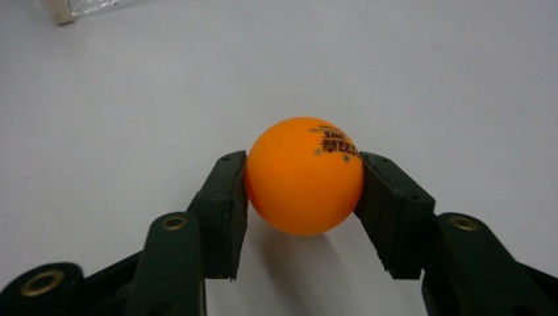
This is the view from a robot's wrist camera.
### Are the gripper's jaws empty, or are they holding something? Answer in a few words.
Holding something between them

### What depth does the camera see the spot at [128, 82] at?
15.5 cm.

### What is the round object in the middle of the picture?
It is an orange ball with dark printing on it, like a table tennis ball.

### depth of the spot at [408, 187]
7.1 cm.

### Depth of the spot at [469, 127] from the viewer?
16.4 cm.

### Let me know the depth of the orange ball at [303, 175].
6.9 cm.

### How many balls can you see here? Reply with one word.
One

